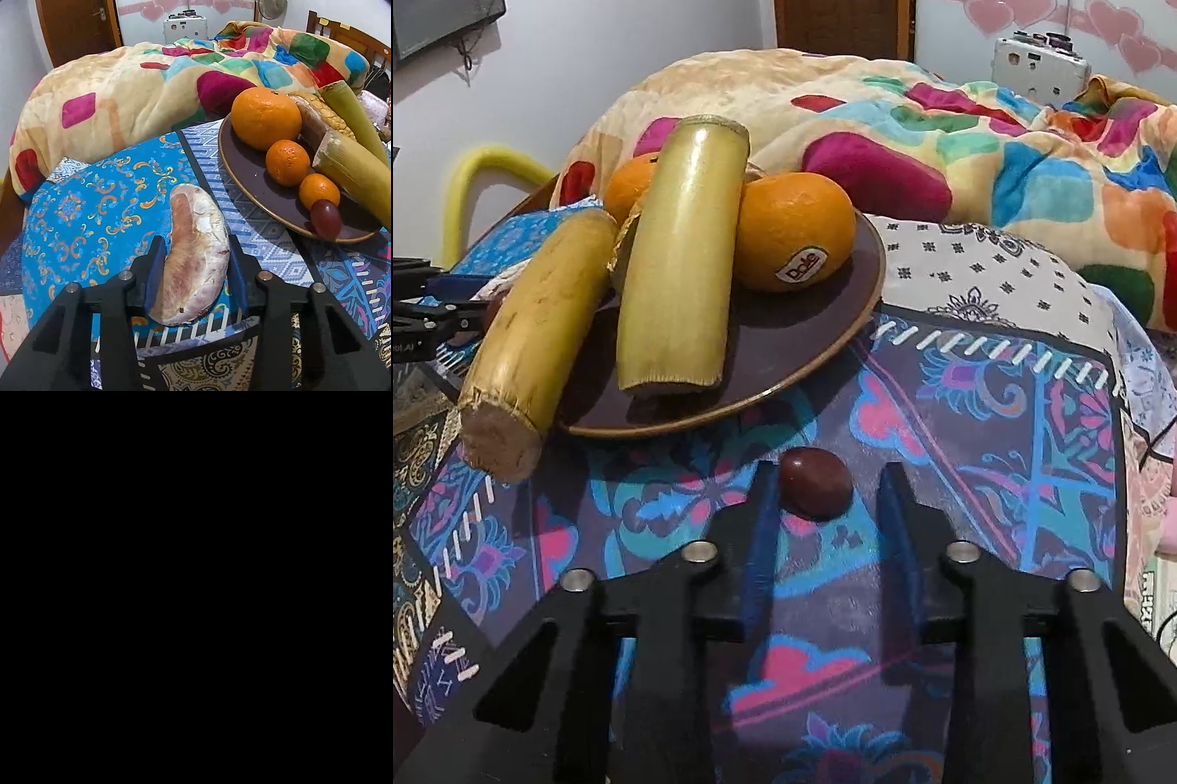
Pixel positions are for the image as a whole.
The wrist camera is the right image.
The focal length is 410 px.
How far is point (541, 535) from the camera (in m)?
0.112
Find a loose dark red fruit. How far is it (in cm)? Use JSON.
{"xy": [815, 484], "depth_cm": 11.7}
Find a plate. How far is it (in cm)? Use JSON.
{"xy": [837, 329], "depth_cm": 14.4}
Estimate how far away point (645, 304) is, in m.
0.114
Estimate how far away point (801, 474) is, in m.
0.118
